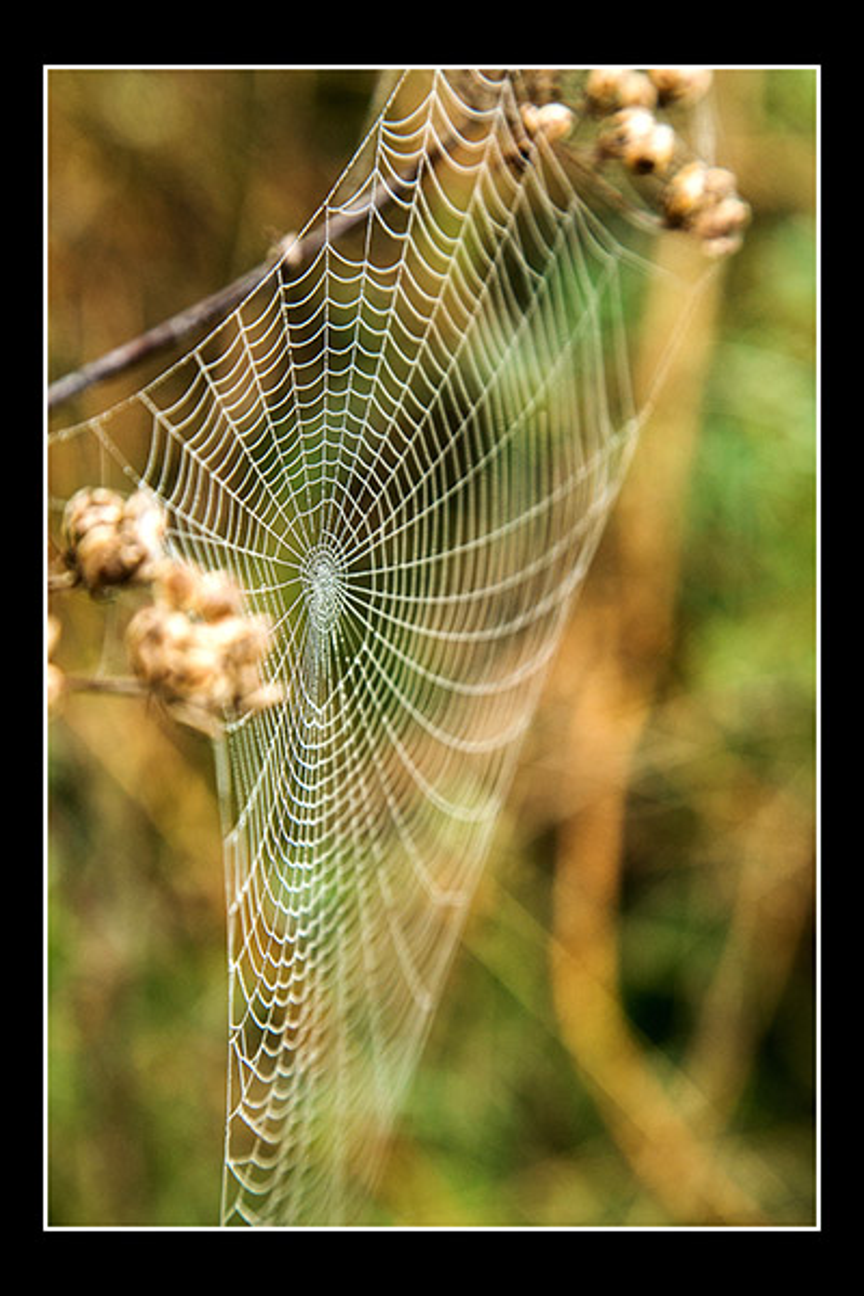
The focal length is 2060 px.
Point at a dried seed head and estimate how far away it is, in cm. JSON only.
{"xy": [113, 536], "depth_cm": 30.1}
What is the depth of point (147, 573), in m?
0.302
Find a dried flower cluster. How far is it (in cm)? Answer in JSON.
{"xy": [178, 616], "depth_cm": 30.0}
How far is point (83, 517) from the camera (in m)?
0.303
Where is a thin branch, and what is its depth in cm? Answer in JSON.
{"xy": [225, 294], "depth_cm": 31.5}
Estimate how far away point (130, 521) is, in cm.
30.4
